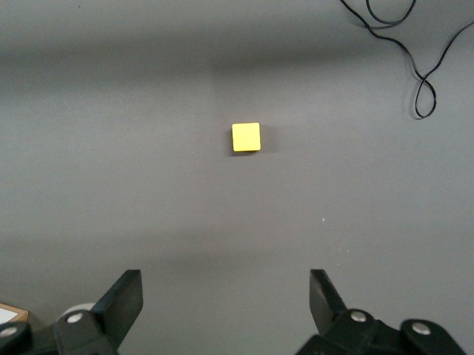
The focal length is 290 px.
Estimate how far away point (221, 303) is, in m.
0.63
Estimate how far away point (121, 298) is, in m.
0.13
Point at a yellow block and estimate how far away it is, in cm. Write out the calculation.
Location: (246, 136)
Endpoints: (232, 137), (261, 137)
Apparent span = 261 - 232 = 29 px
True span ~ 5.3 cm
Distance = focal length * true span / apparent span = 290 * 5.3 / 29 = 53.0 cm
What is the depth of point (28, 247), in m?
0.64
